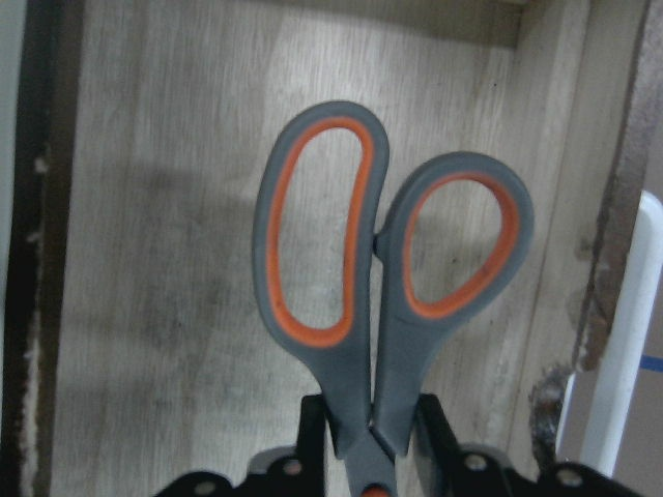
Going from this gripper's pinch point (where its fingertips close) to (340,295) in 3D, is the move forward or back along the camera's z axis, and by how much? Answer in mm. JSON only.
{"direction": "forward", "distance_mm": 52}

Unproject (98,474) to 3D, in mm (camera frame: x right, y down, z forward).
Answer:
(-107, 103, 219)

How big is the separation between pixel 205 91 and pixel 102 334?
0.113m

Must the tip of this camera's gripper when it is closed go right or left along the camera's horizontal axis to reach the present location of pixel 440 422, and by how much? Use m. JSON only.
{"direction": "right", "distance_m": 0.018}

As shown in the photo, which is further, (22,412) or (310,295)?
(310,295)

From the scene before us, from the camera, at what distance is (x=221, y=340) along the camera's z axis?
212 millimetres

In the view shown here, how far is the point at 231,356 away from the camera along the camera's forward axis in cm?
21.4

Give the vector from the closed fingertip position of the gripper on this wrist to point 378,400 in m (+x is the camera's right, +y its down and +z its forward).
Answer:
(0.001, -0.013, -0.017)

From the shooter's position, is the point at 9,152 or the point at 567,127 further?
the point at 567,127

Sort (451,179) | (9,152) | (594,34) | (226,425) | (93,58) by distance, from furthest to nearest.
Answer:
(226,425) → (93,58) → (594,34) → (451,179) → (9,152)

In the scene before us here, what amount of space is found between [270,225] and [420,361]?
59 millimetres

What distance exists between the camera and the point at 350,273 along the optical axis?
0.137 meters

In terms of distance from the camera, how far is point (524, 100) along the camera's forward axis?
7.44 inches

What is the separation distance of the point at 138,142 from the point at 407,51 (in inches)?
4.60

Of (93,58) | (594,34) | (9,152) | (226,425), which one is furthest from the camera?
(226,425)

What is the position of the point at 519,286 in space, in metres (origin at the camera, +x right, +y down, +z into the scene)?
(0.073, 0.014, 0.188)

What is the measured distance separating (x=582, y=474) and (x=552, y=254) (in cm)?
8.5

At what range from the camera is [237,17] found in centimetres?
19.2

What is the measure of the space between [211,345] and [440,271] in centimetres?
10.6

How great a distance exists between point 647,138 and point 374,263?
0.108 m

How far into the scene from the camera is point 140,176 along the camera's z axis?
199 millimetres

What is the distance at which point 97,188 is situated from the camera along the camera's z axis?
0.653 feet

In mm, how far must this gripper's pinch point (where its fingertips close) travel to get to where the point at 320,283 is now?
69

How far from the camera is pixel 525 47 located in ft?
0.631

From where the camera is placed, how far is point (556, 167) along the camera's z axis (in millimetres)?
171

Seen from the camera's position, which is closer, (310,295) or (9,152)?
(9,152)

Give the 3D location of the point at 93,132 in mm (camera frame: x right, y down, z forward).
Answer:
(-98, -48, 196)
